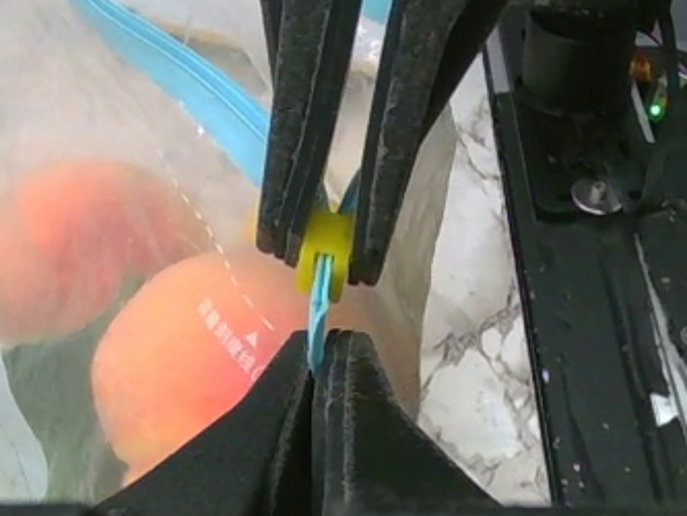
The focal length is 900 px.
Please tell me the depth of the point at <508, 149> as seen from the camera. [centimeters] Looks like 51.4 cm.
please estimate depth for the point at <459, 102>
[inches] Somewhere near 21.6 in.
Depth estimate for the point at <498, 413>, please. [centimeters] Its depth is about 40.9 cm.
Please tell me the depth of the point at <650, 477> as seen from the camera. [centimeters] Depth: 38.5 cm.
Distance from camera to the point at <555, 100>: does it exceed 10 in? yes
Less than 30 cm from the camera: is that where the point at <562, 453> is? no
